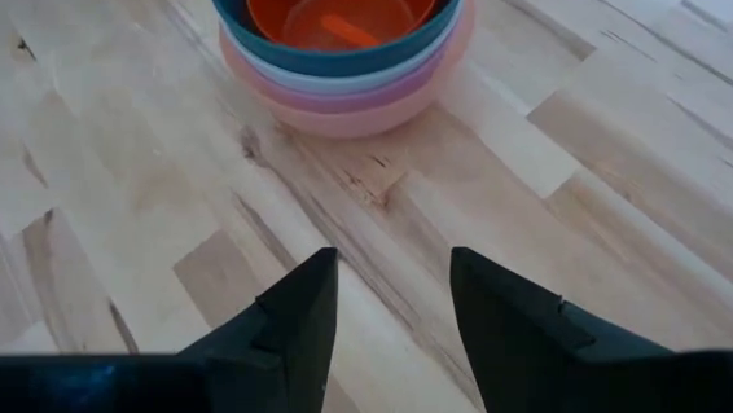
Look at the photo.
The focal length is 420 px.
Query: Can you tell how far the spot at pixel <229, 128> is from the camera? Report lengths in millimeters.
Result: 322 millimeters or so.
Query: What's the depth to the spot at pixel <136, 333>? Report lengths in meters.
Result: Somewhere near 0.272 meters.
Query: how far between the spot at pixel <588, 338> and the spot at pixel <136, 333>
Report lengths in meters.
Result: My estimate is 0.285 meters.
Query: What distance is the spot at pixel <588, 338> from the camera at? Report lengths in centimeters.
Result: About 6.3 centimeters.
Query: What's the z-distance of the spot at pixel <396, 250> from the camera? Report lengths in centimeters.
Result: Around 28.0 centimeters.
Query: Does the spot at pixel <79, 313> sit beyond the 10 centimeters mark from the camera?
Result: Yes
